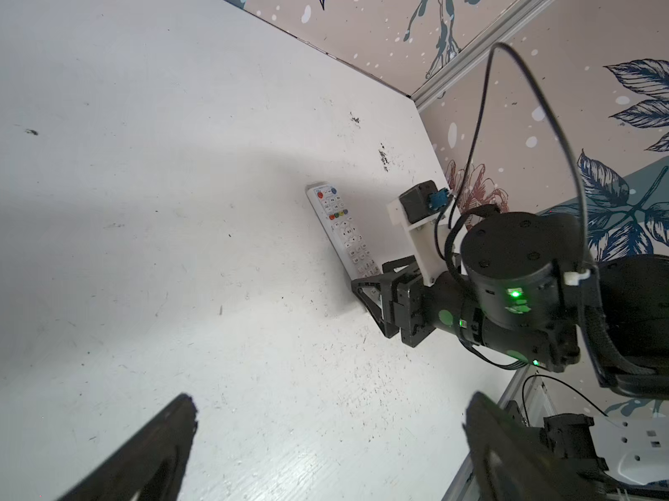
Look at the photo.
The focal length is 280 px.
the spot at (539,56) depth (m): 0.652
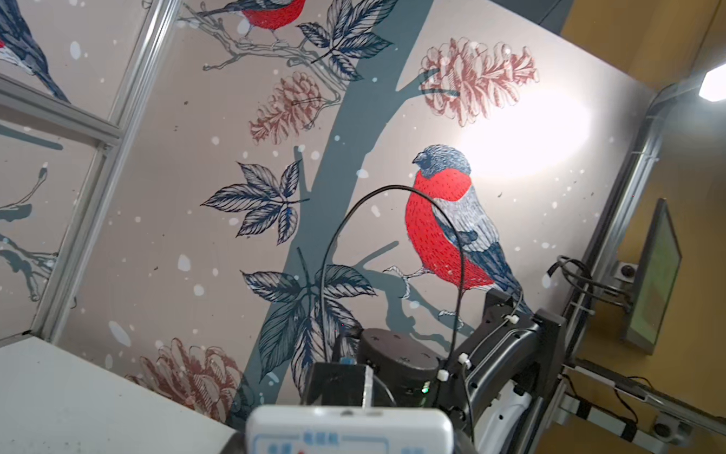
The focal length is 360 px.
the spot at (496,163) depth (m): 0.762
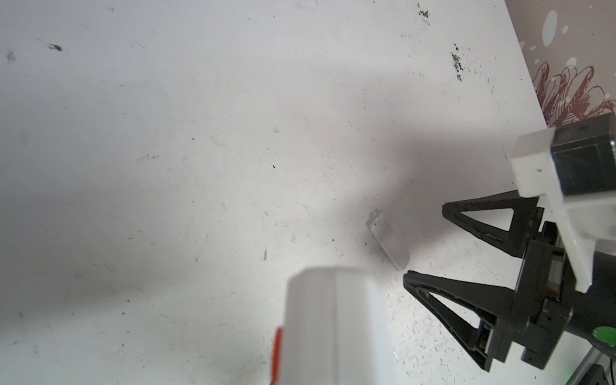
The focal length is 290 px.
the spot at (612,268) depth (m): 0.176
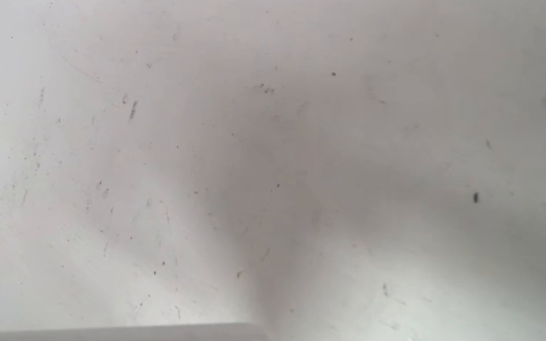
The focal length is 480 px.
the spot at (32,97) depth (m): 0.316
